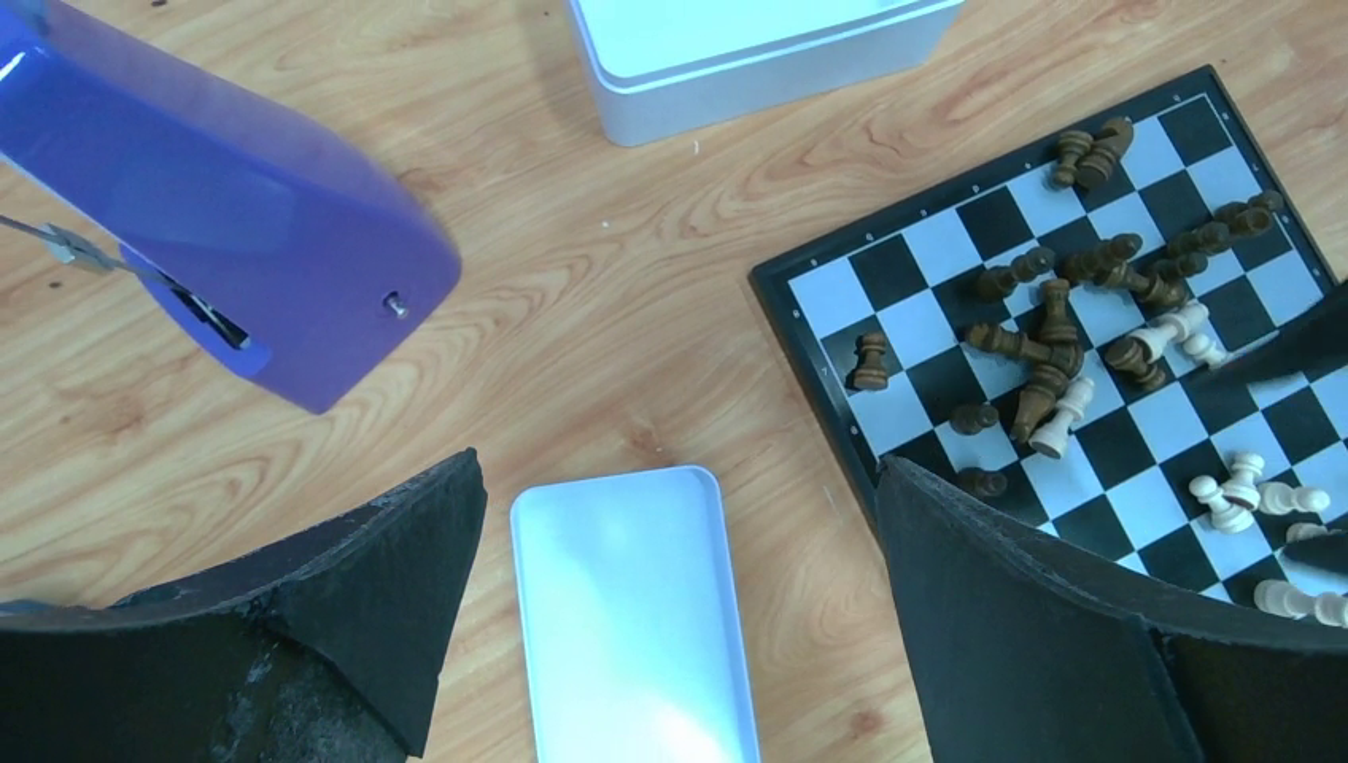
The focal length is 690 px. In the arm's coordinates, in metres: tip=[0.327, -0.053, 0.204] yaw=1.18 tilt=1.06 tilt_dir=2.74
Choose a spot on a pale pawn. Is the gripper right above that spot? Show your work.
Pale pawn: at (1069, 409)
Spot straight below the gripper: (673, 487)
Gap right in the image ~ 0.188 m
Gap up in the image ~ 0.039 m
Image right, in the arm's axes = (cos(yaw), sin(yaw)) = (cos(1.18), sin(1.18)) = (0.381, 0.925)
Image up, in the arm's axes = (-sin(yaw), cos(yaw)) = (-0.925, 0.381)
Move = gap right * image right + gap up * image up = 0.188 * (0.381, 0.925) + 0.039 * (-0.925, 0.381) = (0.036, 0.189) m
New position = tip + move = (0.327, -0.053) + (0.036, 0.189) = (0.363, 0.136) m
Length of the move = sqrt(0.036**2 + 0.189**2) = 0.192 m
Lined up (within 0.02 m)? 0.192 >= 0.02, so no
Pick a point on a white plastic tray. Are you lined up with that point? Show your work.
White plastic tray: at (630, 615)
Spot straight below the gripper: (673, 487)
Gap right in the image ~ -0.020 m
Gap up in the image ~ -0.061 m
Image right, in the arm's axes = (cos(yaw), sin(yaw)) = (cos(1.18), sin(1.18)) = (0.381, 0.925)
Image up, in the arm's axes = (-sin(yaw), cos(yaw)) = (-0.925, 0.381)
Move = gap right * image right + gap up * image up = -0.020 * (0.381, 0.925) + (-0.061) * (-0.925, 0.381) = (0.049, -0.042) m
New position = tip + move = (0.327, -0.053) + (0.049, -0.042) = (0.376, -0.095) m
Length of the move = sqrt(0.049**2 + (-0.042)**2) = 0.065 m
Lined up (within 0.02 m)? 0.065 >= 0.02, so no
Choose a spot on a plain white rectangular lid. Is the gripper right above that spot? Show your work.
Plain white rectangular lid: at (652, 38)
Spot straight below the gripper: (673, 487)
Gap right in the image ~ -0.013 m
Gap up in the image ~ 0.196 m
Image right, in the arm's axes = (cos(yaw), sin(yaw)) = (cos(1.18), sin(1.18)) = (0.381, 0.925)
Image up, in the arm's axes = (-sin(yaw), cos(yaw)) = (-0.925, 0.381)
Move = gap right * image right + gap up * image up = -0.013 * (0.381, 0.925) + 0.196 * (-0.925, 0.381) = (-0.186, 0.063) m
New position = tip + move = (0.327, -0.053) + (-0.186, 0.063) = (0.141, 0.010) m
Length of the move = sqrt((-0.186)**2 + 0.063**2) = 0.196 m
Lined up (within 0.02 m)? 0.196 >= 0.02, so no
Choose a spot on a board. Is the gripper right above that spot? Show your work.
Board: at (883, 277)
Spot straight below the gripper: (673, 487)
Gap right in the image ~ 0.104 m
Gap up in the image ~ 0.105 m
Image right, in the arm's axes = (cos(yaw), sin(yaw)) = (cos(1.18), sin(1.18)) = (0.381, 0.925)
Image up, in the arm's axes = (-sin(yaw), cos(yaw)) = (-0.925, 0.381)
Move = gap right * image right + gap up * image up = 0.104 * (0.381, 0.925) + 0.105 * (-0.925, 0.381) = (-0.058, 0.136) m
New position = tip + move = (0.327, -0.053) + (-0.058, 0.136) = (0.269, 0.083) m
Length of the move = sqrt((-0.058)**2 + 0.136**2) = 0.148 m
Lined up (within 0.02 m)? 0.148 >= 0.02, so no
